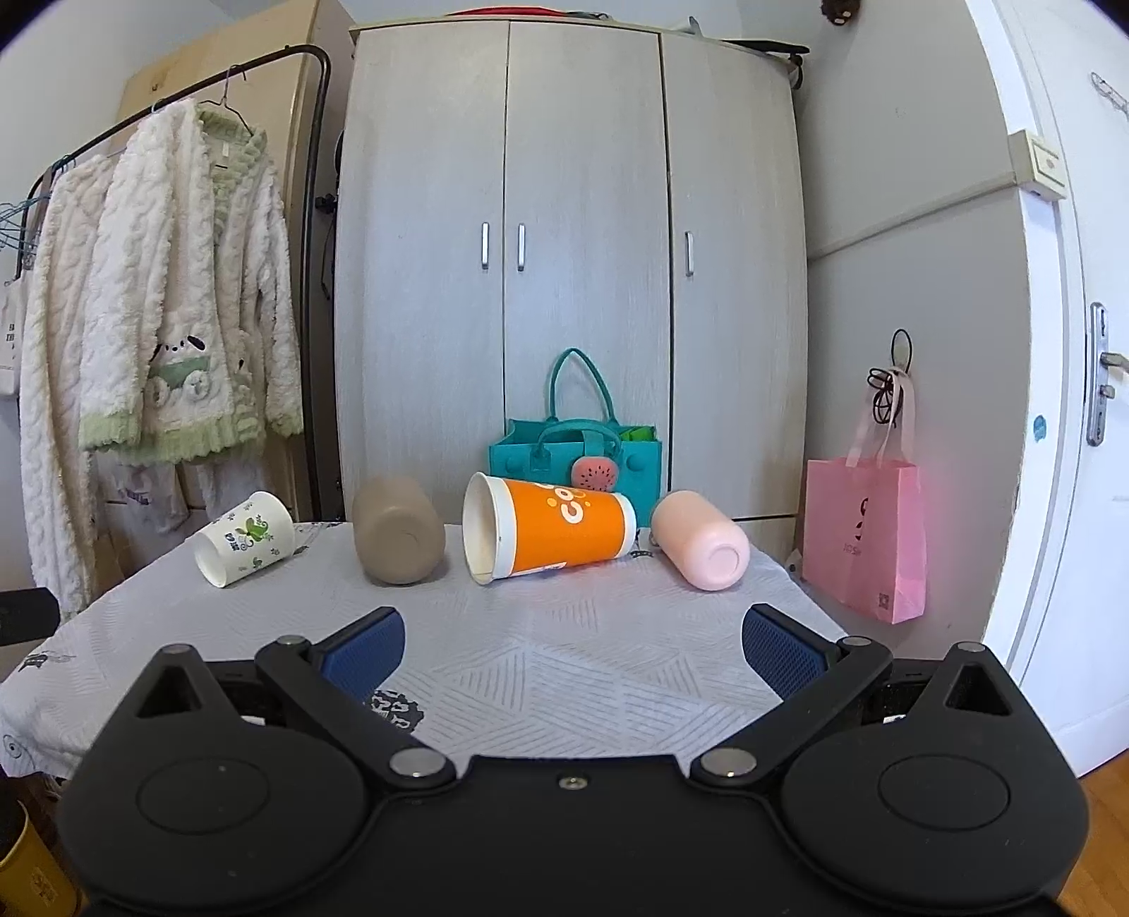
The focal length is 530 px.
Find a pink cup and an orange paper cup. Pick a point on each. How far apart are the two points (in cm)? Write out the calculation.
Pink cup: at (703, 542), depth ≈ 40.0 cm
Orange paper cup: at (519, 527), depth ≈ 40.1 cm
Gap in the image plane ≈ 14.3 cm
Depth gap = 40.1 − 40.0 = 0.1 cm
Straight-line distance = √(gap in the image plane² + depth gap²) = √(14.3² + 0.1²) = 14.3 cm
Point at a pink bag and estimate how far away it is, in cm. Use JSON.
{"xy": [864, 520], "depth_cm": 86.0}
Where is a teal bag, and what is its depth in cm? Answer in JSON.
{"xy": [538, 450], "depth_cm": 88.6}
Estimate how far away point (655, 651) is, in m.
0.324
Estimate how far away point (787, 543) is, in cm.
125.7
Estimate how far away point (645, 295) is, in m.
1.056
